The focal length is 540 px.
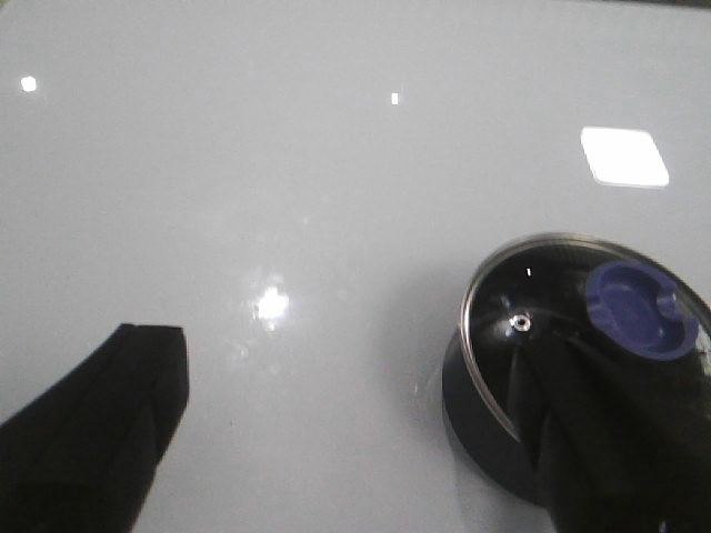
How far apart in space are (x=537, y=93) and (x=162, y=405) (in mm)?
629

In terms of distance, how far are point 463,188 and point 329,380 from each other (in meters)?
0.239

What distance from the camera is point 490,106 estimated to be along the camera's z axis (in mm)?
616

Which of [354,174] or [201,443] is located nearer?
[201,443]

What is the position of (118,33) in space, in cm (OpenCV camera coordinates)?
(-27.3, -23.8, 62.9)

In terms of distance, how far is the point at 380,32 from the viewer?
0.687m

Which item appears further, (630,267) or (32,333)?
(32,333)

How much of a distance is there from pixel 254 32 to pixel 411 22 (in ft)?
0.662

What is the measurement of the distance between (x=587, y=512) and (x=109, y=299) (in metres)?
0.414

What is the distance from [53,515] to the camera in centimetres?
6.9

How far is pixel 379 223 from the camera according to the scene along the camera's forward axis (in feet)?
1.633

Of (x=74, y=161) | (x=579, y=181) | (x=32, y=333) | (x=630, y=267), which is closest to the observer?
(x=630, y=267)

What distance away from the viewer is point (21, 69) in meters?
0.574

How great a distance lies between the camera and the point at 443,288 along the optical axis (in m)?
0.463

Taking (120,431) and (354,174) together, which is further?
(354,174)

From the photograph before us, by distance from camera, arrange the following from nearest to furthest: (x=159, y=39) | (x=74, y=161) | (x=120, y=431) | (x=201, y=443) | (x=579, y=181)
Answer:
(x=120, y=431) → (x=201, y=443) → (x=74, y=161) → (x=579, y=181) → (x=159, y=39)

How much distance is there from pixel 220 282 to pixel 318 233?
0.096 m

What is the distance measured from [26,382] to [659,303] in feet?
1.345

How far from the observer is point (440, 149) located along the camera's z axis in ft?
1.856

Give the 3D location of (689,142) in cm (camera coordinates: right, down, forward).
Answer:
(37.0, -11.0, 61.1)

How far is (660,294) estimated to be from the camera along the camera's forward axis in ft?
1.017

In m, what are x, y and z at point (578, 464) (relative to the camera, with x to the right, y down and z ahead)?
(0.032, 0.032, 0.078)

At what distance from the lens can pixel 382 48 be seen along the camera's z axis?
66.6 cm
